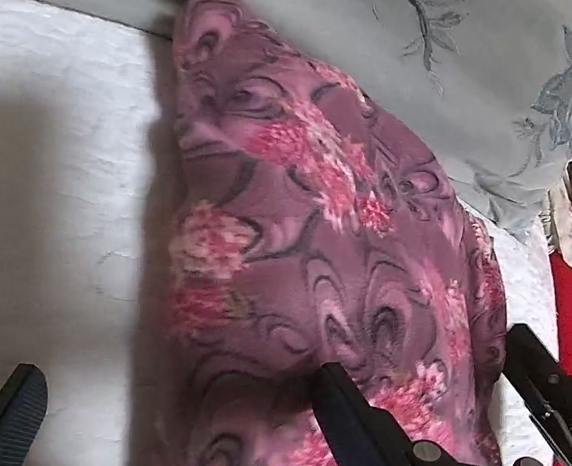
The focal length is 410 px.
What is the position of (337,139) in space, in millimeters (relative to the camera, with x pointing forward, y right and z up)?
(154, 21, 36)

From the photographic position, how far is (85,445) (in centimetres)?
10.4

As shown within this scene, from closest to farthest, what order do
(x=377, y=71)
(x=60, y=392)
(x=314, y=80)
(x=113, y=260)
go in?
(x=60, y=392) < (x=113, y=260) < (x=314, y=80) < (x=377, y=71)

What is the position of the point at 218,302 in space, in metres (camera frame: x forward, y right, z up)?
(0.108, -0.018, -0.019)

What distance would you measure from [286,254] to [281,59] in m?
0.080

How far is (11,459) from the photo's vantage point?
67mm

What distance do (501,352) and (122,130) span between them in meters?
0.233

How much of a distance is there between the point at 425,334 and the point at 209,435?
8.7cm

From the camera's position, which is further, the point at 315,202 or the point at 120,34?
the point at 120,34

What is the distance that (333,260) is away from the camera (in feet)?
0.413

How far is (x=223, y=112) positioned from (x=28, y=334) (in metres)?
0.099

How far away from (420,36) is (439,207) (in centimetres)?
9.4

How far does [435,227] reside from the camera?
0.634 ft

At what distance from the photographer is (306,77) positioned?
152 mm

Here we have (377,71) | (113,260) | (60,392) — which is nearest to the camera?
(60,392)

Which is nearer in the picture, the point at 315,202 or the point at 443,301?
the point at 315,202

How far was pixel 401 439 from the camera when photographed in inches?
3.17

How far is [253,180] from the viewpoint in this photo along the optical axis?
122mm

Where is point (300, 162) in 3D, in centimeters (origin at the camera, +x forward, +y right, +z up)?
(13.2, 0.5, 2.3)

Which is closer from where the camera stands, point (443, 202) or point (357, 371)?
point (357, 371)

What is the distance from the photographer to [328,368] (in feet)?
0.348

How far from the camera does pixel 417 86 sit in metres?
0.224

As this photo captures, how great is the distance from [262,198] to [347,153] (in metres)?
0.051
